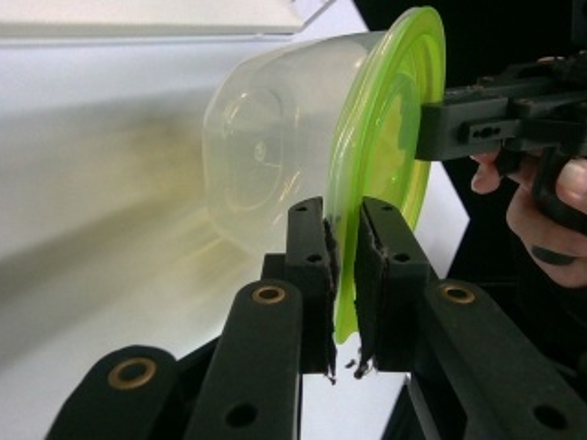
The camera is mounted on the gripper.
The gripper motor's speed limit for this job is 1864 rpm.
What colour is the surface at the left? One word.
White

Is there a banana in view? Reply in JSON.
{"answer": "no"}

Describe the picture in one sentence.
A black gripper holds the edge of a clear plastic tub's bright green lid, while a second black device, held by a hand, touches the lid from the right.

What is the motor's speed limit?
1864 rpm

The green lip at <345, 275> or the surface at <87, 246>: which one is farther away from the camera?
The surface at <87, 246>

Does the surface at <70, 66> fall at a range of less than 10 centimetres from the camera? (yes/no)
No

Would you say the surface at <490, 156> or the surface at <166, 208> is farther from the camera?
The surface at <490, 156>

